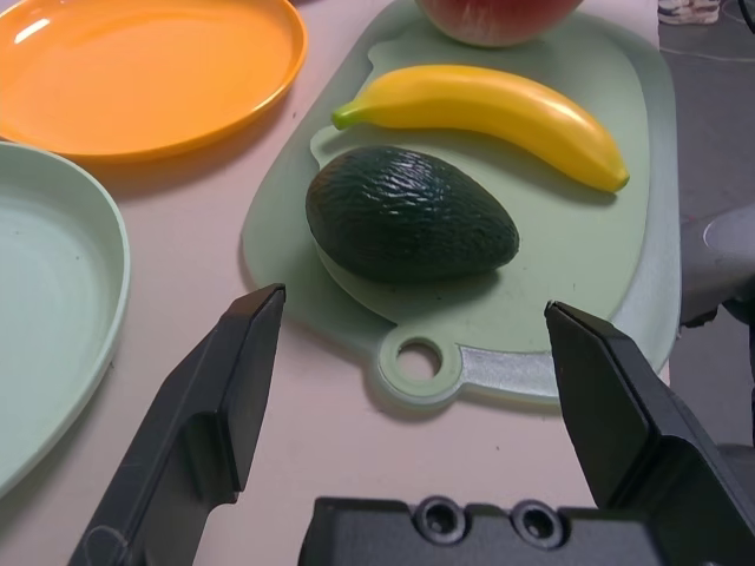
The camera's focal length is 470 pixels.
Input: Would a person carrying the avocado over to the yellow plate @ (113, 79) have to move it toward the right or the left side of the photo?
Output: Left.
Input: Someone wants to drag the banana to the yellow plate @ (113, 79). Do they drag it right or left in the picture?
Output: Left.
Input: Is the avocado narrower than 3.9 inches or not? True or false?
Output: True.
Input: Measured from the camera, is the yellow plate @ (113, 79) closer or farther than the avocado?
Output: Farther.
